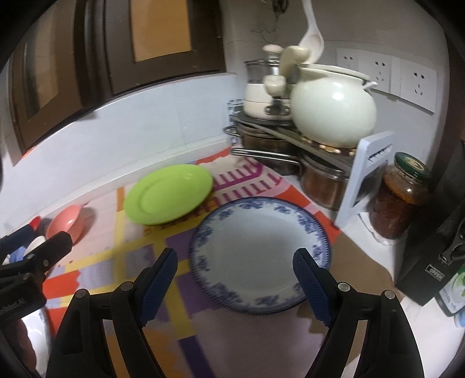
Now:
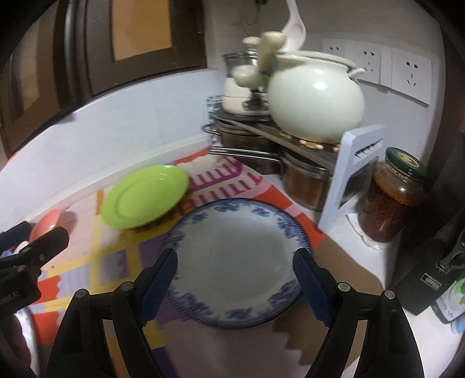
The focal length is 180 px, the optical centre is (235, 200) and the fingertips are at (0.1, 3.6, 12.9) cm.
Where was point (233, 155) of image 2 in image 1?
[254, 156]
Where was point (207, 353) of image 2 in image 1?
[238, 339]
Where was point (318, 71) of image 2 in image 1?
[337, 83]
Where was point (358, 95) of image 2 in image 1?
[371, 106]
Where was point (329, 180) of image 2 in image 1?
[345, 181]
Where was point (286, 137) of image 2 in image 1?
[306, 142]
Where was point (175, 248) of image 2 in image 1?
[203, 242]
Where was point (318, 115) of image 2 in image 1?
[336, 123]
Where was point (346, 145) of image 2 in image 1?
[361, 151]
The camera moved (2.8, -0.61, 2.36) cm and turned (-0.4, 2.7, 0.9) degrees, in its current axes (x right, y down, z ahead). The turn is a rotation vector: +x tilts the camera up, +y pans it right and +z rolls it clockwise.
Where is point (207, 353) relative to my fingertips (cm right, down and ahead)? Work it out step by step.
Match in image 1: (238, 339)
Lens distortion: too large to triangulate
Estimated depth ≈ 14.4 cm
Right of the camera ≈ -3.1 cm
Down from the camera ≈ 17.1 cm
From the fingertips = (right, down, depth) − fingertips = (-3.1, 17.1, 14.4) − (0.1, 3.6, 12.9) = (-3.2, 13.5, 1.5) cm
Between the fingers? no
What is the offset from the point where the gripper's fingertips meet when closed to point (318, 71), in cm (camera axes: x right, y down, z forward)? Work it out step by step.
Match in image 1: (337, 83)
Lens distortion: too large to triangulate
Estimated depth ≈ 15.2 cm
Right of the camera ≈ 9.6 cm
Down from the camera ≈ -15.0 cm
From the fingertips = (right, down, depth) − fingertips = (9.6, -15.0, 15.2) − (0.1, 3.6, 12.9) = (9.5, -18.6, 2.3) cm
Between the fingers? no
